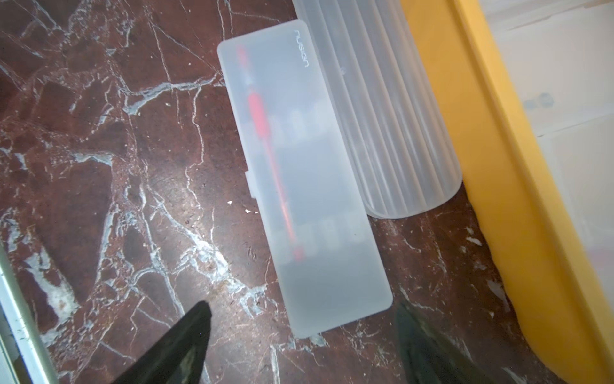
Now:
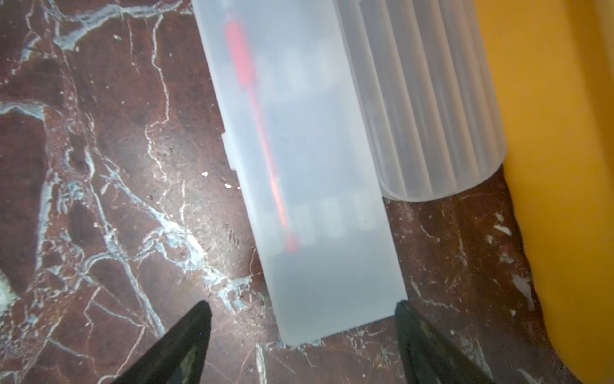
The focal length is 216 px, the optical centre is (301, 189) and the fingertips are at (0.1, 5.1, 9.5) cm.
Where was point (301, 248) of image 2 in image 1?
[306, 257]
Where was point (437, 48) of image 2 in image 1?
[402, 103]
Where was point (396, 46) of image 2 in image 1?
[371, 102]
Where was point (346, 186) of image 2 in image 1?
[339, 208]
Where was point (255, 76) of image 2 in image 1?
[269, 129]
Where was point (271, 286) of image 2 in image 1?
[284, 291]
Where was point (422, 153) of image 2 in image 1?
[398, 180]
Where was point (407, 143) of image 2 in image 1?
[385, 173]
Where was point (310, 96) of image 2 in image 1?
[309, 141]
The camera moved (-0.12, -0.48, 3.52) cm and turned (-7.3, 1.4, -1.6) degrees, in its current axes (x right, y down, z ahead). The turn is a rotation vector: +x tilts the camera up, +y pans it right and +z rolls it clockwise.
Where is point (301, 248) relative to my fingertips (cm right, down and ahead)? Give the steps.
In image 1: (306, 257)
Lens distortion: small
Corrected for the turn = (306, 257) rotated by (7.3, -1.4, 1.6) degrees = (299, 228)
Shift in y = 228 - 248 = -20 px
Pixels from centre = 228 - 189 = 39 px
Depth = (focal length · move down - pixels from centre · move ahead) / shift = (216 · (-0.48) - 39 · 3.52) / (-20) = (-103.68 - 137.28) / (-20) = -240.96 / (-20) = 12.0 cm
Right of the camera ≈ 0.0 cm
Down from the camera ≈ 3.1 cm
From the fingertips = (right, down, depth) - fingertips = (0.0, 3.1, 12.0) - (0.1, 5.1, 9.5) = (-0.1, -2.0, 2.5) cm
Between the fingers? no
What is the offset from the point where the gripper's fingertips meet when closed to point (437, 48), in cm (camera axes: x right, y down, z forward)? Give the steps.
In image 1: (402, 103)
Lens distortion: small
Corrected for the turn = (402, 103) rotated by (7.3, -1.4, 1.6) degrees = (404, 73)
Shift in x = 404 - 437 = -33 px
Pixels from centre = 404 - 301 = 103 px
Depth = (focal length · move right - pixels from centre · move ahead) / shift = (216 · (-0.12) - 103 · 3.52) / (-33) = (-25.92 - 362.56) / (-33) = -388.48 / (-33) = 11.8 cm
Right of the camera ≈ 7.5 cm
Down from the camera ≈ -7.2 cm
From the fingertips = (right, down, depth) - fingertips = (7.5, -7.2, 11.8) - (0.1, 5.1, 9.5) = (7.4, -12.3, 2.3) cm
Between the fingers? no
